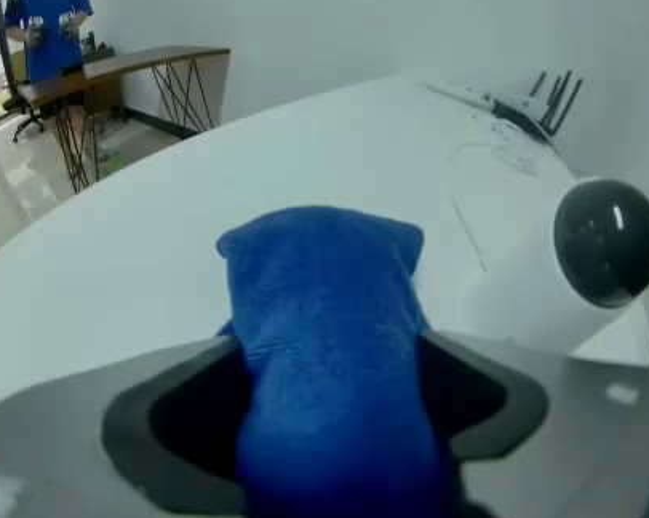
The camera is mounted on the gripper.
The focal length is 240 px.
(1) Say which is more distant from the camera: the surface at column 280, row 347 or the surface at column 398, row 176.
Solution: surface at column 398, row 176
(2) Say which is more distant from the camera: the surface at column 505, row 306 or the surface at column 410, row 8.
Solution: surface at column 410, row 8
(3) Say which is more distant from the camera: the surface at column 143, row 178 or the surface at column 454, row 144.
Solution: surface at column 454, row 144
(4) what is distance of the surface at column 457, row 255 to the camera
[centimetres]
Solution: 18.0
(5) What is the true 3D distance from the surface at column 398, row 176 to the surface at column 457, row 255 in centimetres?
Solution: 10.6
